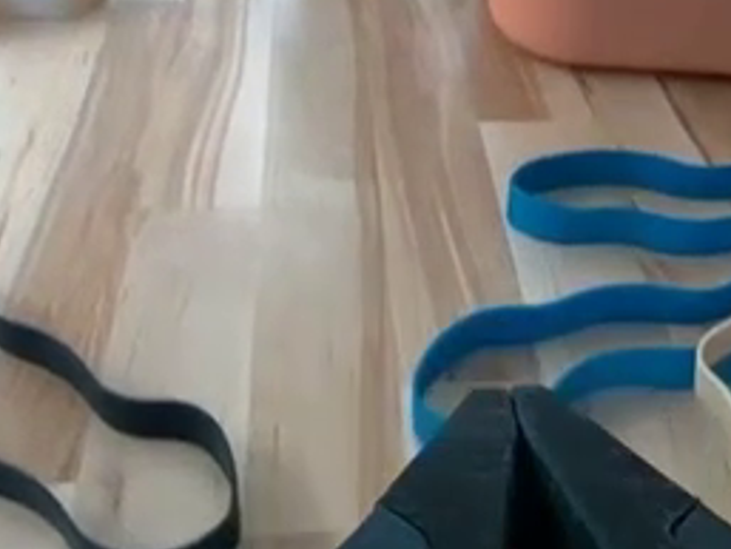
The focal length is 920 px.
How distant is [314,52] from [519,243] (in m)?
0.16

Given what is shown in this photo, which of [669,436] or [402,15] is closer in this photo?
[669,436]

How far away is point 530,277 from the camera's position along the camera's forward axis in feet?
1.02

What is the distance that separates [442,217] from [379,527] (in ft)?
0.89

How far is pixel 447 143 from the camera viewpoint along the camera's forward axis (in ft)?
1.22

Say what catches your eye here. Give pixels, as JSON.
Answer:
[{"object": "black band", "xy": [24, 413]}]

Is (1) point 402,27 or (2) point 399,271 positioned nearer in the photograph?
(2) point 399,271

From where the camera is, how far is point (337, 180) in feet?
1.16

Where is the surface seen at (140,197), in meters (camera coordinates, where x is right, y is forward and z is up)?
(-0.081, 0.344, 0.028)

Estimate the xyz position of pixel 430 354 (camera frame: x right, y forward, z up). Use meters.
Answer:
(0.020, 0.270, -0.023)

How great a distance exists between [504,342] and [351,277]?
2.29 inches

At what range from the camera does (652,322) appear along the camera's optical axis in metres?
0.29

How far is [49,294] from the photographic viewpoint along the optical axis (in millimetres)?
305

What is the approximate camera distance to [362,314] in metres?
0.30

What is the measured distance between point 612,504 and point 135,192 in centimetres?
29.7

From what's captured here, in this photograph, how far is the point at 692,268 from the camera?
315 millimetres

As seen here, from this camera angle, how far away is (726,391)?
0.896 ft

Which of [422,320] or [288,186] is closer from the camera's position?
[422,320]
